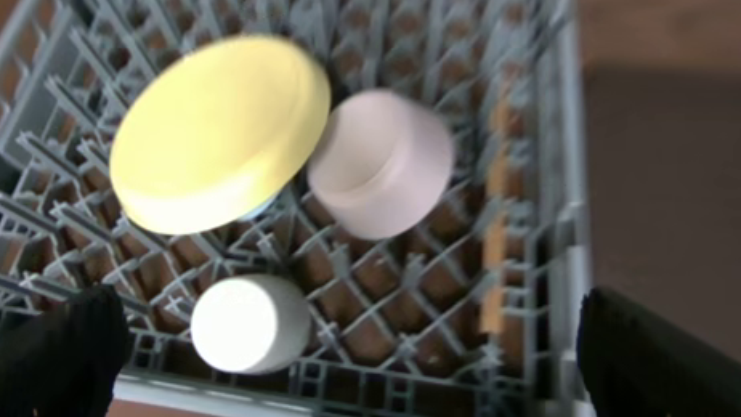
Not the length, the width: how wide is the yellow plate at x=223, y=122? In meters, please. About 0.172 meters across.
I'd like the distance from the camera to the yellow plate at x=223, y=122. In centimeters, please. It's 37.7 centimeters away.
